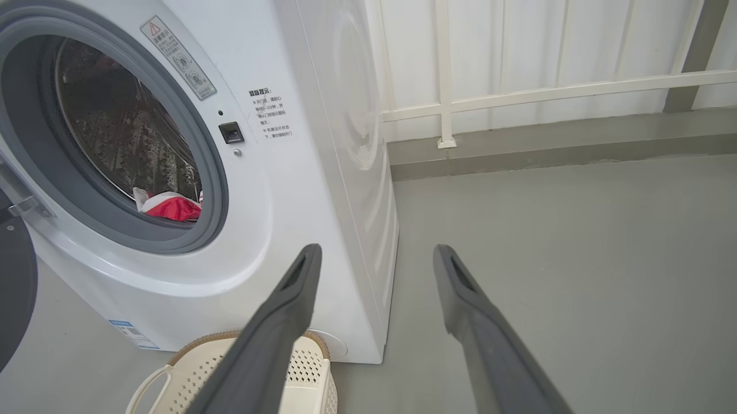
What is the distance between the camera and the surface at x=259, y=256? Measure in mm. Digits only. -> 394
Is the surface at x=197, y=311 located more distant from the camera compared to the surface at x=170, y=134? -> no
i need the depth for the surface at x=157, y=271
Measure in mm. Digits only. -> 471
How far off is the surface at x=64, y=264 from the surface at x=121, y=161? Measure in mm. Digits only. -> 207
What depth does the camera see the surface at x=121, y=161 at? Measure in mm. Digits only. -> 516
